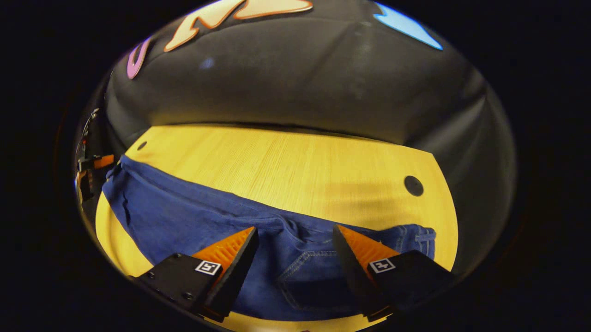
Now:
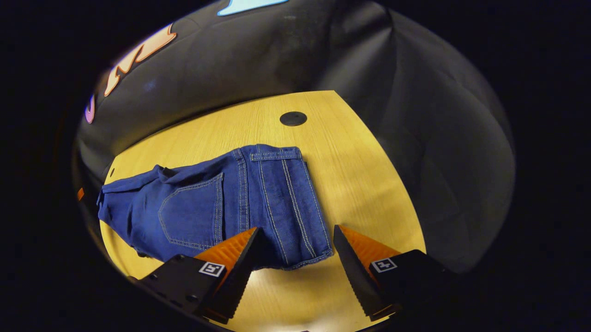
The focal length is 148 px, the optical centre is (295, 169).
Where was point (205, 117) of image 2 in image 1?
[310, 138]
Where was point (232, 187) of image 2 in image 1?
hidden
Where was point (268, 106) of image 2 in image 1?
[388, 158]
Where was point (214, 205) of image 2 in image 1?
hidden
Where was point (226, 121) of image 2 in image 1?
[346, 159]
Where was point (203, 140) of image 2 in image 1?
[319, 177]
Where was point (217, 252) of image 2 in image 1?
on the gripper
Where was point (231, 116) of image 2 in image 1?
[350, 154]
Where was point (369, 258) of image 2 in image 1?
on the gripper
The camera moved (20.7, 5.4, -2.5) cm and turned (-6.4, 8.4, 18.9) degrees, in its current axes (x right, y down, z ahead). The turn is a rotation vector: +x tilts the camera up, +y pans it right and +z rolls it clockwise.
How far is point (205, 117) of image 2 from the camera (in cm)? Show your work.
Same point in image 1: (310, 138)
Lens distortion: too large to triangulate
Depth ≈ 33.5 cm
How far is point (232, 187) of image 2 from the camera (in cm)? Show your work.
Same point in image 1: hidden, so can't triangulate
Depth ≈ 18.6 cm
